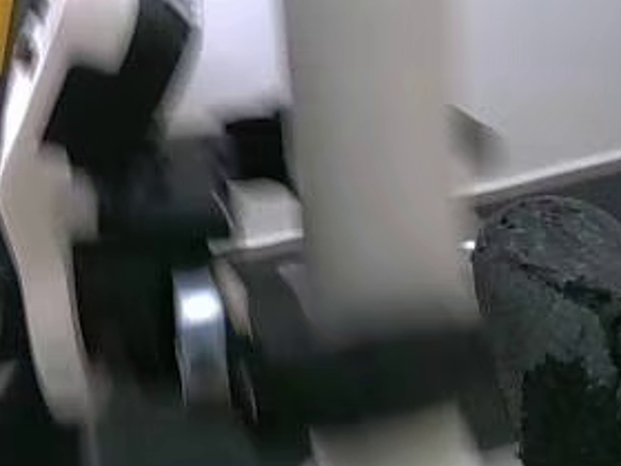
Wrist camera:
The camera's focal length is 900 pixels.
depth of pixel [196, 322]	18.5 centimeters
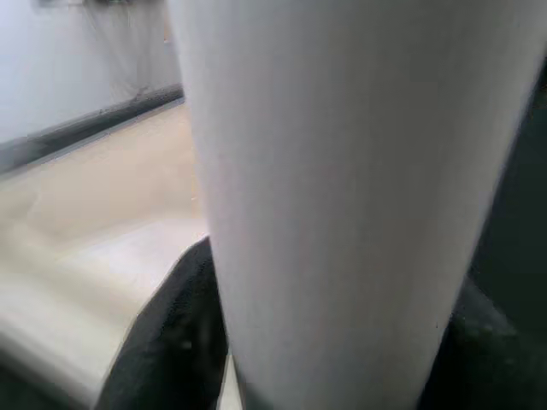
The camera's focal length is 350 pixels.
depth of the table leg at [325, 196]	4.5 centimeters
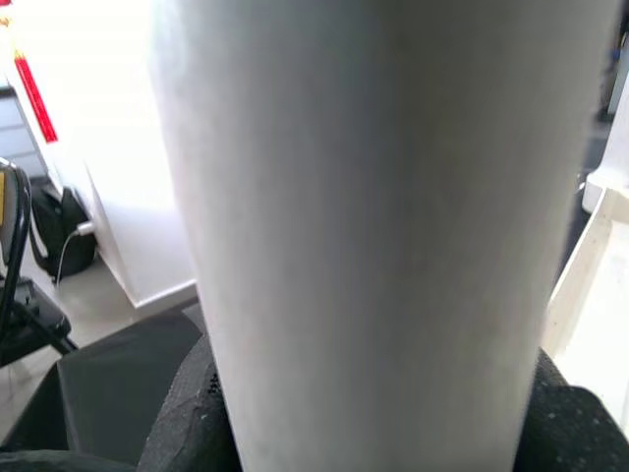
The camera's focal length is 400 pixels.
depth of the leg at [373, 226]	4.7 centimeters
